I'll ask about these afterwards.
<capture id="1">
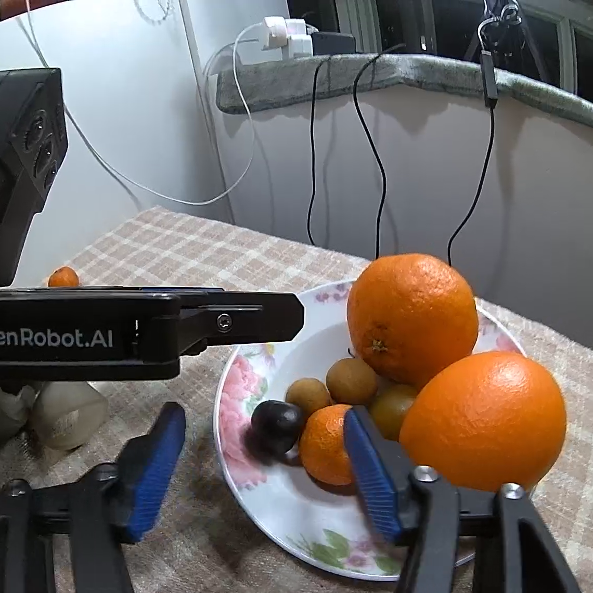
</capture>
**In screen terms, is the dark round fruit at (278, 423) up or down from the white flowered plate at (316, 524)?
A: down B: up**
B

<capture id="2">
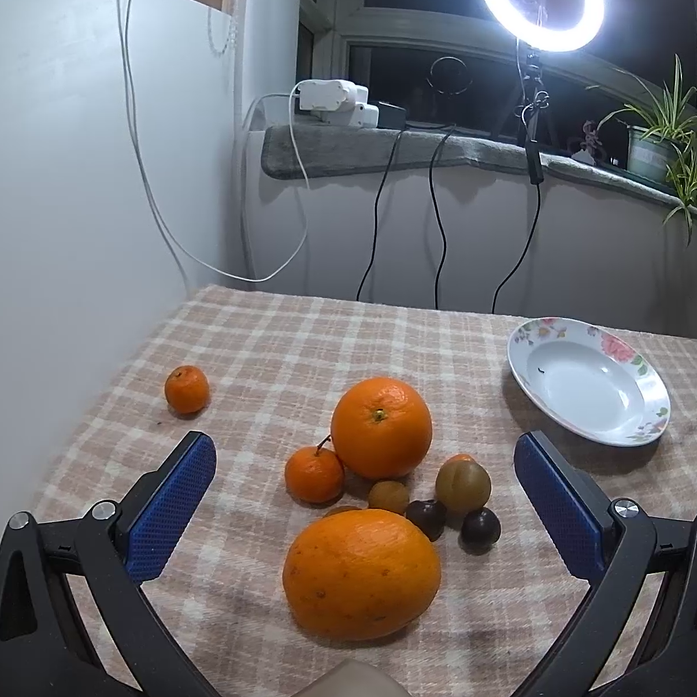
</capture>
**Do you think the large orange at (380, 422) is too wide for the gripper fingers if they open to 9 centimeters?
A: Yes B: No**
B

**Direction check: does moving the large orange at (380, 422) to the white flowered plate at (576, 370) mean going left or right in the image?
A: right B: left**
A

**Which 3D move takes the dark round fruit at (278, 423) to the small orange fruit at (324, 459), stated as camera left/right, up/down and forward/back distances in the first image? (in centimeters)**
1.9 centimeters right, 1.3 centimeters down and 1.2 centimeters back.

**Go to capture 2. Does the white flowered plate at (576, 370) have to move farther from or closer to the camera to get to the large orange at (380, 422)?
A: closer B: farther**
A

